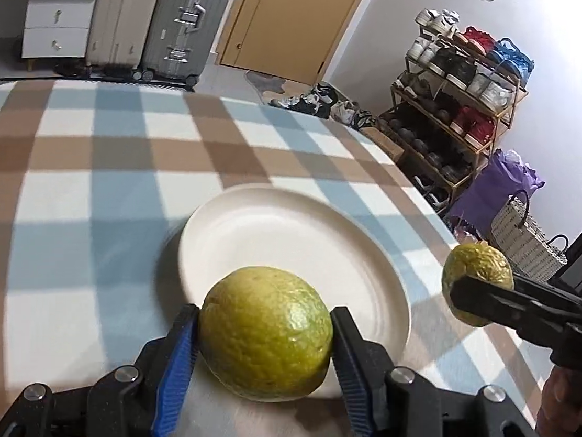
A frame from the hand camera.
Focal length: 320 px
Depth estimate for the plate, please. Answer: The camera depth at the plate is 30.0 centimeters.
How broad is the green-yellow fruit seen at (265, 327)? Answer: Measured across, the green-yellow fruit seen at (265, 327) comes to 4.6 centimeters.
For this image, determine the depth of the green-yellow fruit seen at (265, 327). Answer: From the lens, the green-yellow fruit seen at (265, 327) is about 9.8 centimeters away.
